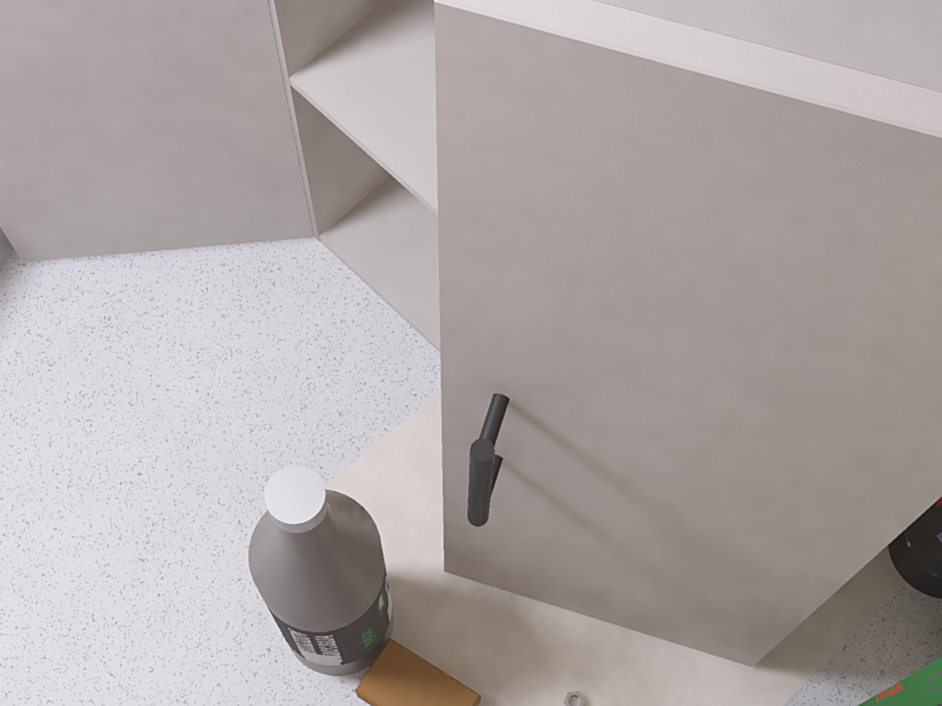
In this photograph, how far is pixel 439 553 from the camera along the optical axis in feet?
3.29

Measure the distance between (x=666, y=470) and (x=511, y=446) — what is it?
81 mm

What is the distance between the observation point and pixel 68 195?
99.6 centimetres

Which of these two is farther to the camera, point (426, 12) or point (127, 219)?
point (127, 219)

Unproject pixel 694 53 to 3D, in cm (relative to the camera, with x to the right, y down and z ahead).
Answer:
(6.0, -8.0, 38.4)

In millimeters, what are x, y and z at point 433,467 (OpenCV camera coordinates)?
(-27, 82, 1026)

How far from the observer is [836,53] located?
0.64m

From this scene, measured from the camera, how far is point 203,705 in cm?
96.1

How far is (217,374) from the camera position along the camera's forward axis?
41.42 inches

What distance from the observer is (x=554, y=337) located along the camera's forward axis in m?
0.57

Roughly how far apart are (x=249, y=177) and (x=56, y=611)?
32.9 centimetres

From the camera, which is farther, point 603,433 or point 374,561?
point 374,561

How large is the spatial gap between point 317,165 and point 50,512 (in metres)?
0.31

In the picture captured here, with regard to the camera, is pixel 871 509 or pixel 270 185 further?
pixel 270 185

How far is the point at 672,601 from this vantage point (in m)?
0.88

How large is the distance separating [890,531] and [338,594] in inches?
11.86

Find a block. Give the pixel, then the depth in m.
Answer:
(410,681), 0.938 m

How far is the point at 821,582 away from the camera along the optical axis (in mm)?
754
